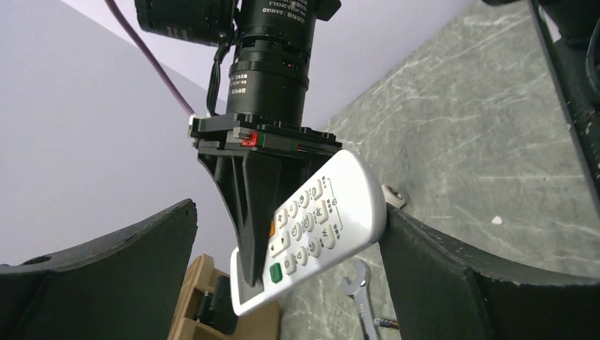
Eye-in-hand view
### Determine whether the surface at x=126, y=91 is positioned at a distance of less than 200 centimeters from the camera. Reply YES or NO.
YES.

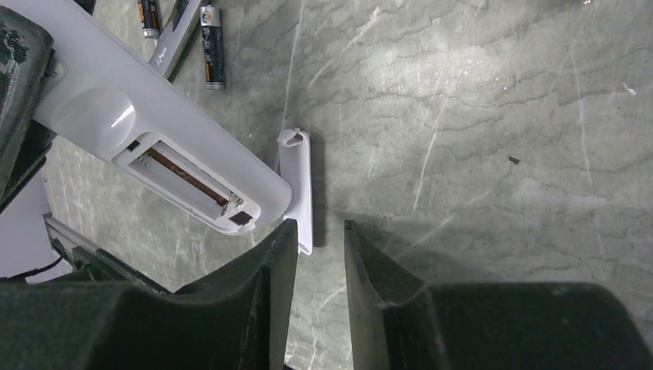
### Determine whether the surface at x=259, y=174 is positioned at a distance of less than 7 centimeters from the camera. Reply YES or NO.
NO.

